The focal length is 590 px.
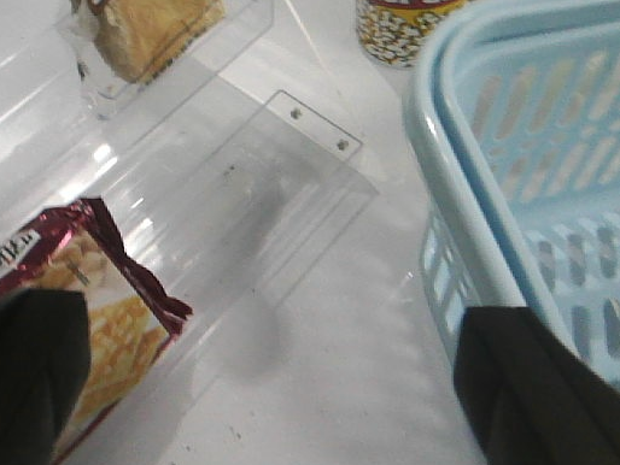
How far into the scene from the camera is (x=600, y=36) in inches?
11.18

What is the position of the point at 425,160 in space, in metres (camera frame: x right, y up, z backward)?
(0.046, 0.029, -0.240)

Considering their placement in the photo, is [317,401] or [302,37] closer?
[317,401]

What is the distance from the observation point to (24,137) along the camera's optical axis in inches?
17.67

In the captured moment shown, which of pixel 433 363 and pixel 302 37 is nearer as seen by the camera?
pixel 433 363

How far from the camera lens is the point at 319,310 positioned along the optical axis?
39.7 cm

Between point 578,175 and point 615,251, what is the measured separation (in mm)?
62

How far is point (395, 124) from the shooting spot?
46.8 centimetres

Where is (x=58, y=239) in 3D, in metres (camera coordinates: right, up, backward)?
(-0.119, -0.003, -0.276)

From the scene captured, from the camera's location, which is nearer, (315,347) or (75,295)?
(75,295)

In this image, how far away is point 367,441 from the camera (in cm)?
36.1

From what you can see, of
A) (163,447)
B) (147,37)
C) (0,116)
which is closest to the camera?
(147,37)

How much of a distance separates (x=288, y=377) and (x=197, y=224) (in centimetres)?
12.7

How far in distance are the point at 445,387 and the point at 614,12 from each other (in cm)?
22.8

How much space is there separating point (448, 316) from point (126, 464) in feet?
0.681

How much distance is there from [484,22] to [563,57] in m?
0.053

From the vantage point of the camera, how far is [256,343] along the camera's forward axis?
38.6 cm

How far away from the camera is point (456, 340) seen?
35.2cm

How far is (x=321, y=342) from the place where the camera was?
387 mm

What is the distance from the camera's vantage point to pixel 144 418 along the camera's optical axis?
36.2cm

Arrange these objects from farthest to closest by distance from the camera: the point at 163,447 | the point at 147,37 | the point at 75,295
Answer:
the point at 163,447 → the point at 147,37 → the point at 75,295

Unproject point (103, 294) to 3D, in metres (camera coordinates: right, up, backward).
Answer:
(-0.107, -0.032, -0.303)

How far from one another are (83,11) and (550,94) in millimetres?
245
